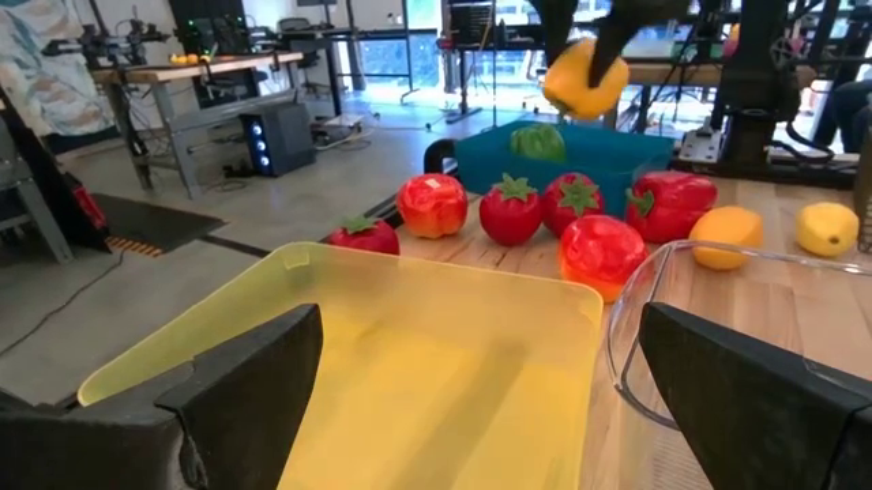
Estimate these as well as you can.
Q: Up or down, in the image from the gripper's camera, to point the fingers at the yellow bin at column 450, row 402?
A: down
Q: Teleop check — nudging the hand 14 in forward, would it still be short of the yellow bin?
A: no
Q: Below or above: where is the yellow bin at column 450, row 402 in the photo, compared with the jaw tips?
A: below
